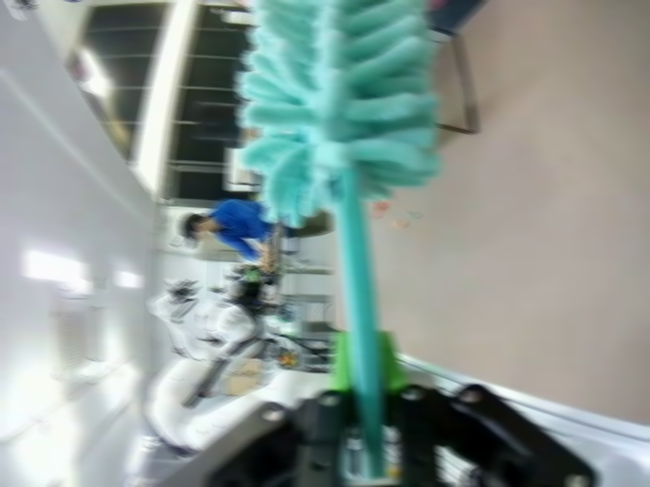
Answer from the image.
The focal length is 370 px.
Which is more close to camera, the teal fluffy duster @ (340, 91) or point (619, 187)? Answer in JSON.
{"value": "teal fluffy duster @ (340, 91)"}
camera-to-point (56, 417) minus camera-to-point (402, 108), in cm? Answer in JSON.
{"value_cm": 194.6}
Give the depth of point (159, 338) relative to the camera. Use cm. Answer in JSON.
{"value_cm": 567.6}
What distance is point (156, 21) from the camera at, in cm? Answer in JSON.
{"value_cm": 531.3}
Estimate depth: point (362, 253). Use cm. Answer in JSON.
{"value_cm": 12.3}
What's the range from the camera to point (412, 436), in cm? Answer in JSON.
{"value_cm": 8.7}
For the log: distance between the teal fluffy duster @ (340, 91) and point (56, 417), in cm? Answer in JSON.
{"value_cm": 304.0}
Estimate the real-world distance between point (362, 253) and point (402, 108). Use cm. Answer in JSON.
{"value_cm": 5.2}
